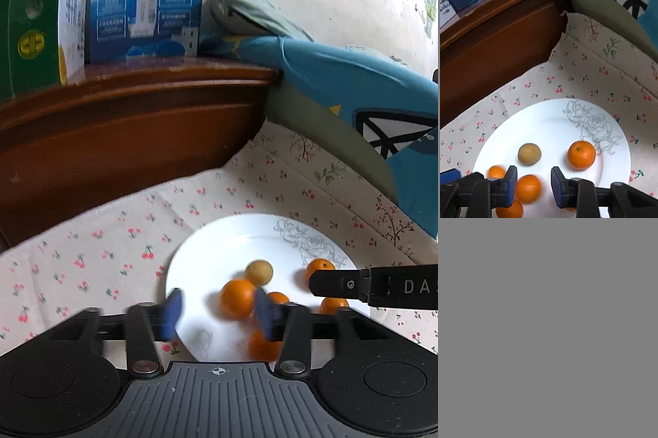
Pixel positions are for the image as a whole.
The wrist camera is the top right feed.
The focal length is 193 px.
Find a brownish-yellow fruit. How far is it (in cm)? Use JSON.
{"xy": [529, 154], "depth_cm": 23.2}
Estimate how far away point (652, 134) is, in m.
0.19
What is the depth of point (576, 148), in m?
0.20
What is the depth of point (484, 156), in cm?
27.8
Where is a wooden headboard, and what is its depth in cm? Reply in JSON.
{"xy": [483, 55], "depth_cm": 35.6}
